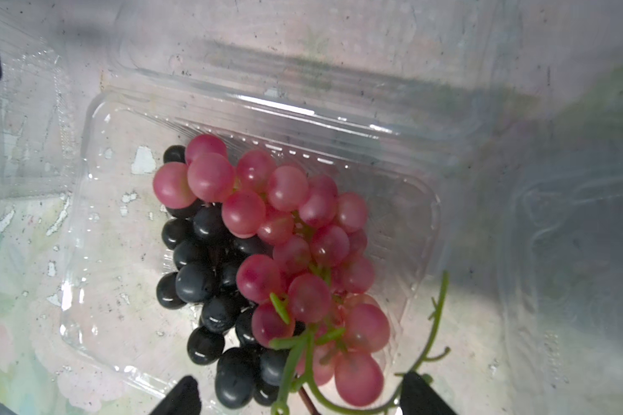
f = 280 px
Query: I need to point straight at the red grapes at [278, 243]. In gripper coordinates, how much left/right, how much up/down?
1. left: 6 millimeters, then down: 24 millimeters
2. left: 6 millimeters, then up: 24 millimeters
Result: 2. left: 6 millimeters, then up: 24 millimeters
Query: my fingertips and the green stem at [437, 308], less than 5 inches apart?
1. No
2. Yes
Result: 2. Yes
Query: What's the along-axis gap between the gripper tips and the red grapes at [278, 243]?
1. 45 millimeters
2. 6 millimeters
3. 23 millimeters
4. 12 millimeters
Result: 1. 45 millimeters
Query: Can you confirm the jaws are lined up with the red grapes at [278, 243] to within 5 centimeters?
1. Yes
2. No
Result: 1. Yes
